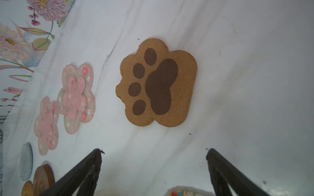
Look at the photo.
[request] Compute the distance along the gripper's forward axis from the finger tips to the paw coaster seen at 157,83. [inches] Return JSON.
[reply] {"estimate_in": 3.1}
